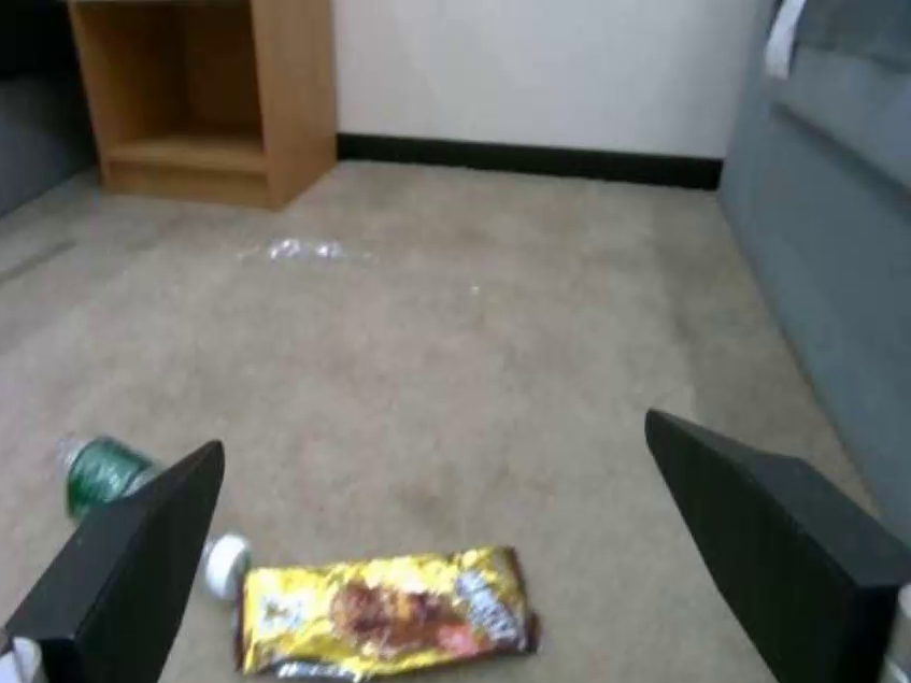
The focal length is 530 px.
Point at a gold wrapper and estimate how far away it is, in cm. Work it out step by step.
Pixel: (357, 622)
Edges: (239, 631), (528, 605)
Apparent size = sqrt((528 - 239)^2 + (631 - 605)^2) = 290 px
Real size: about 19.6 cm
Distance from the camera = focal length * real size / apparent size = 530 * 19.6 / 290 = 35.8 cm
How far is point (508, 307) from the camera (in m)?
0.726
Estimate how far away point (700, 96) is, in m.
1.026
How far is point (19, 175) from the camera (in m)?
1.015
